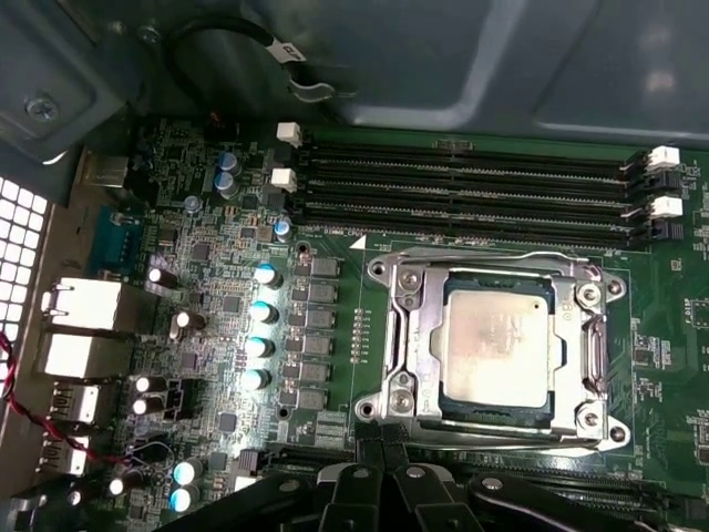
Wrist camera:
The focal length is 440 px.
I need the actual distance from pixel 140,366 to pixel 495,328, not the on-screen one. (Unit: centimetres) 14.1 centimeters
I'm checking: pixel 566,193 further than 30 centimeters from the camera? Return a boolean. false
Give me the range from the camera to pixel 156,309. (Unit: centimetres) 18.0 centimeters
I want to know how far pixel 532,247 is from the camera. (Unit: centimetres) 17.7 centimeters
